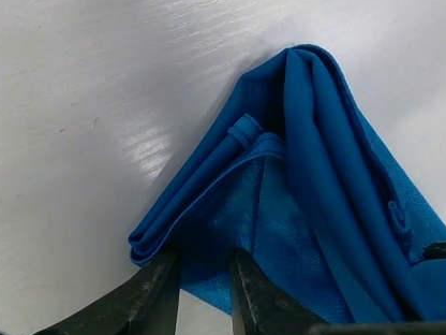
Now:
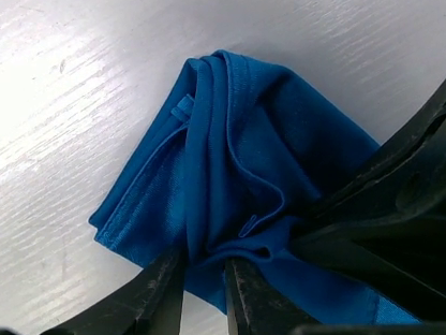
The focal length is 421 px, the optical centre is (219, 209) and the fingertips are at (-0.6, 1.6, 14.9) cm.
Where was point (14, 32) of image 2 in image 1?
[50, 78]
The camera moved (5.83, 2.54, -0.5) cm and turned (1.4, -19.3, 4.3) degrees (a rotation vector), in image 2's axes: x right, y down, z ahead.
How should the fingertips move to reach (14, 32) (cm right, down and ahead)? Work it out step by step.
In image 1: (50, 78)
Lens distortion: small
With the camera's turn undone = (50, 78) rotated by (-1.4, 19.3, -4.3) degrees = (193, 105)
Disparity in x = 193 − 14 = 179 px
Pixels from centre = 193 − 219 = -26 px
Depth = (focal length × move right − pixels from centre × move ahead) / disparity = (421 × 5.83 − (-26) × (-0.5)) / 179 = (2454.43 − 13) / 179 = 2441.43 / 179 = 13.6 cm
Right of the camera = (x − centre x) × depth / focal length = (14 − 219) × 13.6 / 421 = -6.6 cm
Down from the camera = (y − centre y) × depth / focal length = (32 − 209) × 13.6 / 421 = -5.7 cm
From the fingertips = (right, down, depth) − fingertips = (-6.6, -5.7, 13.6) − (-0.6, 1.6, 14.9) = (-6.0, -7.3, -1.3) cm
If I closed now, would that point be between the fingertips? no
